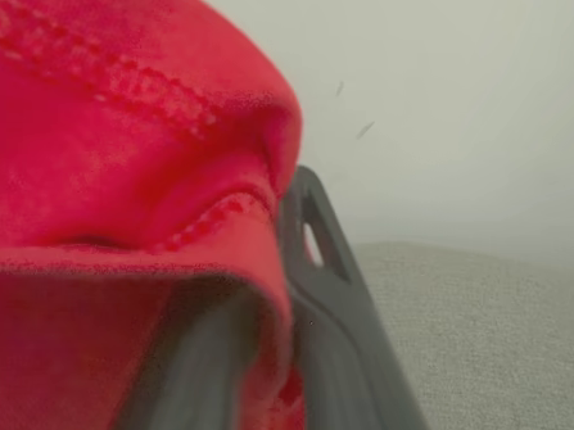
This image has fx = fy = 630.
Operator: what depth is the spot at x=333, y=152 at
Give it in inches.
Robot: It's roughly 23.6 inches from the lens.
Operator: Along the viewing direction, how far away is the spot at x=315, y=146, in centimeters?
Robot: Depth: 59.9 centimeters.
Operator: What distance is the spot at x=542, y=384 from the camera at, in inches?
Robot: That's 14.2 inches.
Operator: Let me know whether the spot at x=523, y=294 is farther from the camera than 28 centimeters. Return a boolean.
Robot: true
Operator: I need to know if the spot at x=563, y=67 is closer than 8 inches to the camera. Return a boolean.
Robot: false
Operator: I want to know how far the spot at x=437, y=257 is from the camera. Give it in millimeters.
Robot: Maybe 464 millimeters.
